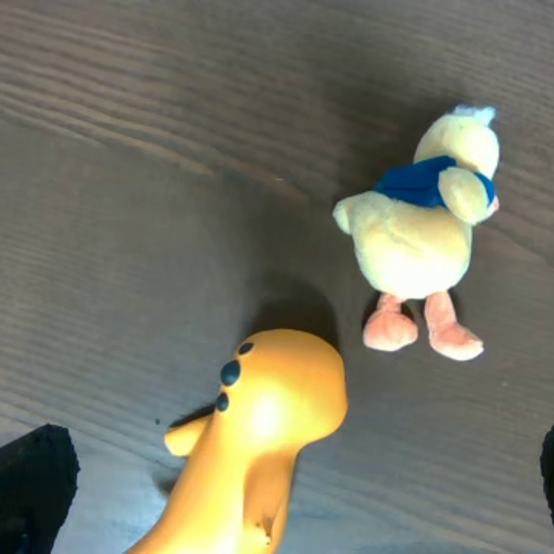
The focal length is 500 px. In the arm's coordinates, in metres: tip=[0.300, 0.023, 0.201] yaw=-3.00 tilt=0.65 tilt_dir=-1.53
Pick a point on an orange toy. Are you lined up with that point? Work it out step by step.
Orange toy: pixel (280, 407)
Going straight down, the gripper lands at: (277, 404)
Error right in the picture: about 0.002 m
Error up in the picture: about -0.001 m
Picture right, in the arm's axes = (cos(yaw), sin(yaw)) = (cos(-3.00), sin(-3.00)) = (-0.990, -0.141)
Picture up, in the arm's axes = (-sin(yaw), cos(yaw)) = (0.141, -0.990)
Move = error right * picture right + error up * picture up = 0.002 * (-0.990, -0.141) + (-0.001) * (0.141, -0.990) = (-0.002, 0.001) m
Goal = tip + move = (0.300, 0.023) + (-0.002, 0.001) = (0.298, 0.024) m
Distance to move = sqrt((-0.002)^2 + 0.001^2) = 0.002 m
Lined up (within 0.02 m)? 0.002 < 0.02, so yes
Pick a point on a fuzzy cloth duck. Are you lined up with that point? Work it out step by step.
Fuzzy cloth duck: pixel (408, 220)
Going straight down, the gripper lands at: (277, 404)
Error right in the picture: about 0.066 m
Error up in the picture: about 0.094 m
Picture right, in the arm's axes = (cos(yaw), sin(yaw)) = (cos(-3.00), sin(-3.00)) = (-0.990, -0.141)
Picture up, in the arm's axes = (-sin(yaw), cos(yaw)) = (0.141, -0.990)
Move = error right * picture right + error up * picture up = 0.066 * (-0.990, -0.141) + 0.094 * (0.141, -0.990) = (-0.052, -0.102) m
Goal = tip + move = (0.300, 0.023) + (-0.052, -0.102) = (0.248, -0.079) m
Distance to move = sqrt((-0.052)^2 + (-0.102)^2) = 0.114 m
Lined up (within 0.02 m)? 0.114 >= 0.02, so no
